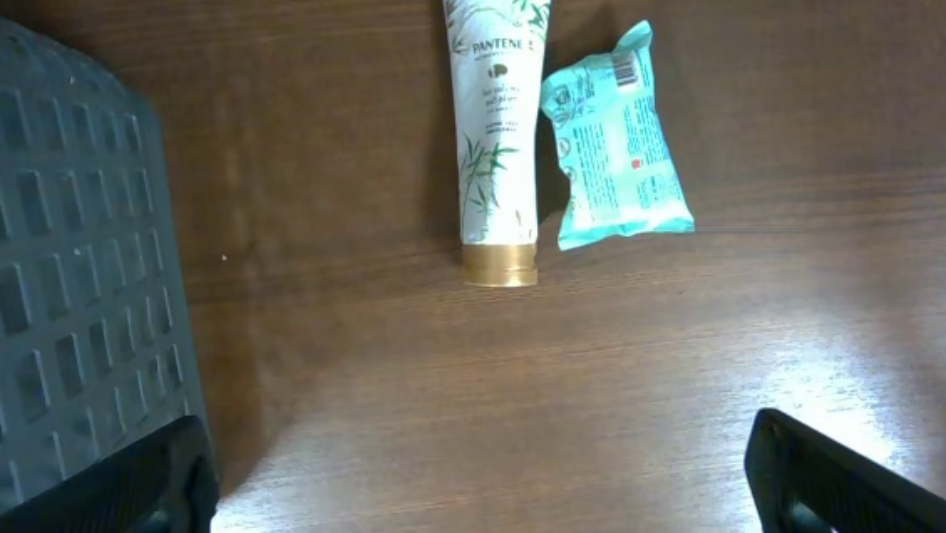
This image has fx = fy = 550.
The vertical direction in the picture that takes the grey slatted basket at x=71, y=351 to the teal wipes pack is up.
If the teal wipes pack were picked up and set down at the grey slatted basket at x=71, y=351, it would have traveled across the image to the left.
